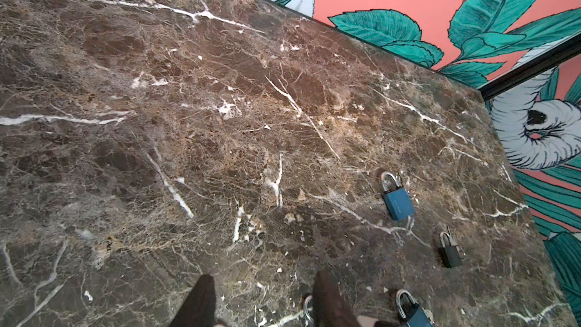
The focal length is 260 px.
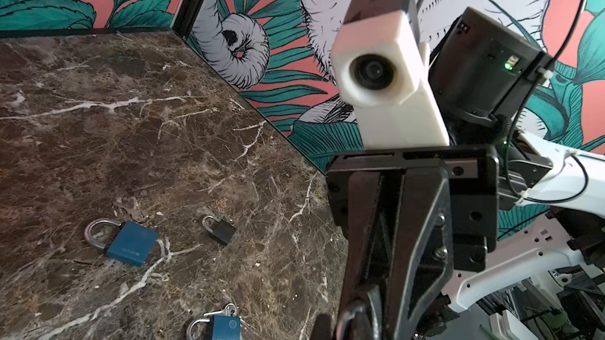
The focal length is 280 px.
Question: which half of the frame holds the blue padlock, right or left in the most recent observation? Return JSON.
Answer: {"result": "left"}

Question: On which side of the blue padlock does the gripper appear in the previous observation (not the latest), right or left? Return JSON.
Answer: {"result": "left"}

